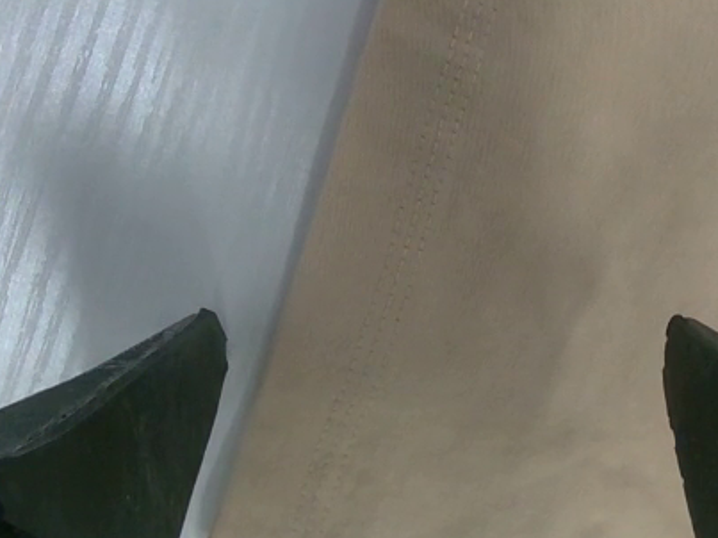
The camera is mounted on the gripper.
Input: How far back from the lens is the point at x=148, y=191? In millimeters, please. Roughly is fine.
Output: about 149 millimeters
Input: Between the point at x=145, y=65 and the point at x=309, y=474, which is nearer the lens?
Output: the point at x=145, y=65
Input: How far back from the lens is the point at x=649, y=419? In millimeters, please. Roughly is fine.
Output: about 178 millimeters
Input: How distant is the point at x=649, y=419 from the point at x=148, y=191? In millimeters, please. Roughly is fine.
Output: about 123 millimeters
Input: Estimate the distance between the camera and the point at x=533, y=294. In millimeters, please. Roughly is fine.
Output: about 165 millimeters
